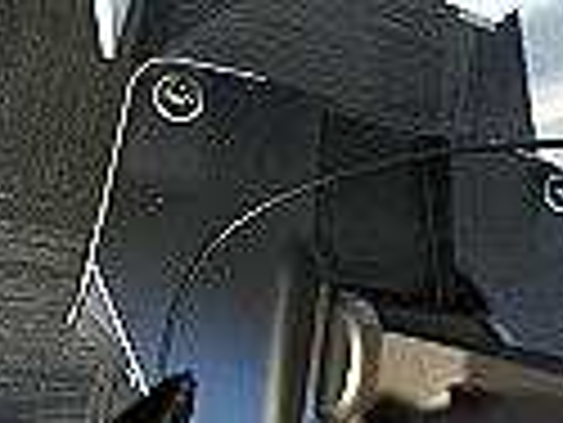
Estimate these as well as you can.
point column 276, row 164 vs point column 164, row 335 farther: Point column 276, row 164.
point column 114, row 20 vs point column 434, row 317 farther: Point column 114, row 20.
point column 150, row 240 vs point column 11, row 137 farther: Point column 11, row 137.
camera range to point column 304, row 321: 16.2 inches.
Euclidean distance point column 276, row 164 to point column 434, row 317: 8.9 inches.
